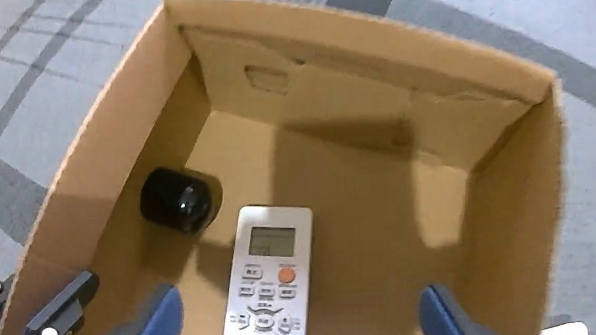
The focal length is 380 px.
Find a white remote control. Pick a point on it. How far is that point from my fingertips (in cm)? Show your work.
Where the fingertips would meet: at (306, 292), depth ~ 12.9 cm
White remote control: at (266, 314), depth ~ 20.6 cm
Forward = object depth - fingertip depth = 20.6 - 12.9 = 7.7 cm
Right of the fingertips ~ -2.2 cm
Down from the fingertips ~ 3.5 cm
Total distance = sqrt(forward**2 + right**2 + down**2) = sqrt(7.7**2 + (-2.2)**2 + 3.5**2) = 8.7 cm
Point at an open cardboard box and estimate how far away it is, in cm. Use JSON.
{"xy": [90, 156], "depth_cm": 16.3}
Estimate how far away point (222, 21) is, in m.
0.19
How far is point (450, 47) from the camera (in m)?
0.16
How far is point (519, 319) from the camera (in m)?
0.13
